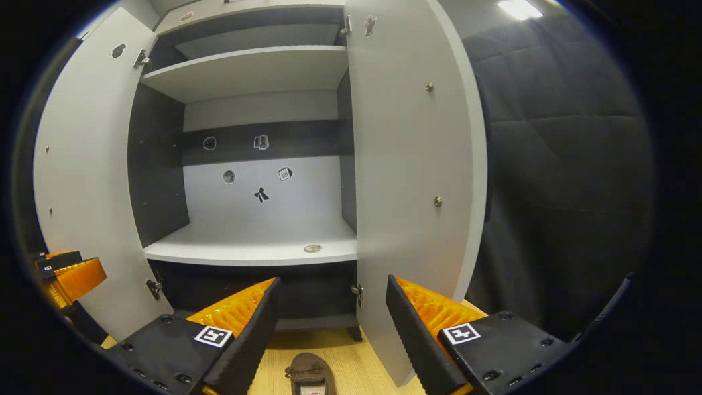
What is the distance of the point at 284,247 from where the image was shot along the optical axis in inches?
15.35

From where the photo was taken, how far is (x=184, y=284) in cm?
39.5

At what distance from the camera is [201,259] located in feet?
0.981

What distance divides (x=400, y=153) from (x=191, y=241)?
479 millimetres

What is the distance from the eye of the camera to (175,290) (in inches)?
13.55

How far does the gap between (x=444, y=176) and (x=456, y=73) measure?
76mm

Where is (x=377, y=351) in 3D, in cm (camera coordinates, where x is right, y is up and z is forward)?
(5.0, -28.0, 25.9)

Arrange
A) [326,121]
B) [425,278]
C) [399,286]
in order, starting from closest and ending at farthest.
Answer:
[399,286]
[425,278]
[326,121]

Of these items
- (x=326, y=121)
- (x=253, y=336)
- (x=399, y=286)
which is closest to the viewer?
(x=253, y=336)

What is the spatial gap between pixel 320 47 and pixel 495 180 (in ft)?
2.741

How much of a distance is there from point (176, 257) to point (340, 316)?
35.9cm

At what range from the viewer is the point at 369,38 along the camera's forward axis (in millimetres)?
208

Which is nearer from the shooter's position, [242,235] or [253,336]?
[253,336]

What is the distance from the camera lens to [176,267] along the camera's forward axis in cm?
38.1

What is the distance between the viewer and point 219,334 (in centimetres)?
5.9

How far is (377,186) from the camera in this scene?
24.9cm

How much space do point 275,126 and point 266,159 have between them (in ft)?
0.373

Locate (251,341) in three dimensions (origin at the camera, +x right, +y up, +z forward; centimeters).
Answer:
(-4.4, -7.8, 7.1)

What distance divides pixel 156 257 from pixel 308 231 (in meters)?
0.362

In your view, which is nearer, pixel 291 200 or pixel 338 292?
pixel 338 292

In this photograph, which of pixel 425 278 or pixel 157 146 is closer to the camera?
pixel 425 278

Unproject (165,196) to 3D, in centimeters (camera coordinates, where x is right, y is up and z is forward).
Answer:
(-48.6, -0.3, 40.9)

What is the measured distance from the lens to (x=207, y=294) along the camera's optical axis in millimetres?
400
